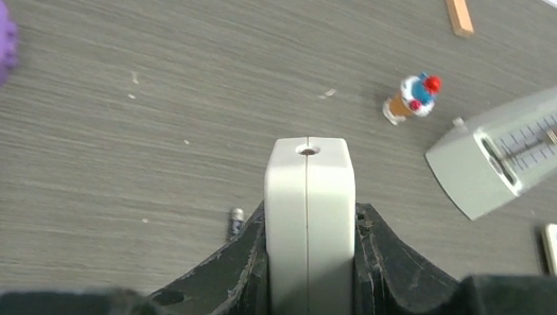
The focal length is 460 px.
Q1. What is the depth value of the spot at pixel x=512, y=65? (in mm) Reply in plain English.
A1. Looking through the camera, the spot at pixel x=512, y=65 is about 642 millimeters away.

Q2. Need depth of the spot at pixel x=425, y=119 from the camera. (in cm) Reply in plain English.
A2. In camera coordinates, the spot at pixel x=425, y=119 has a depth of 52.0 centimeters.

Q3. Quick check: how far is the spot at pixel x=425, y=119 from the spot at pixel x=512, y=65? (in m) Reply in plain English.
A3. Straight-line distance, the spot at pixel x=425, y=119 to the spot at pixel x=512, y=65: 0.233 meters.

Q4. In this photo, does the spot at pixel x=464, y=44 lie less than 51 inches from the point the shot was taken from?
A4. Yes

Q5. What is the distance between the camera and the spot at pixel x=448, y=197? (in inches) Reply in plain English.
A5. The spot at pixel x=448, y=197 lies at roughly 19.4 inches from the camera.

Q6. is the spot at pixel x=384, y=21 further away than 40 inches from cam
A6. No

